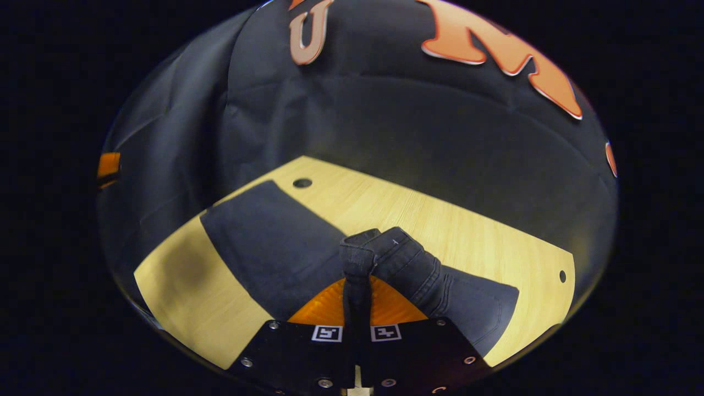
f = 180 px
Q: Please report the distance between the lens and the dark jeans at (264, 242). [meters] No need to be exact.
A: The camera is 0.27 meters from the dark jeans at (264, 242).
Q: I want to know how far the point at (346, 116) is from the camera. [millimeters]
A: About 411 millimeters.
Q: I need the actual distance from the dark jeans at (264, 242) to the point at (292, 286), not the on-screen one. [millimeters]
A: Roughly 109 millimeters.
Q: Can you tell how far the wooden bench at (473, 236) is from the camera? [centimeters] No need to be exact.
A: Its depth is about 31 centimeters.
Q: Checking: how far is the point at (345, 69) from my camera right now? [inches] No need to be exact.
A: It's 12 inches away.
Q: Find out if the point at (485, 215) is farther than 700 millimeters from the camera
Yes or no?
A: no
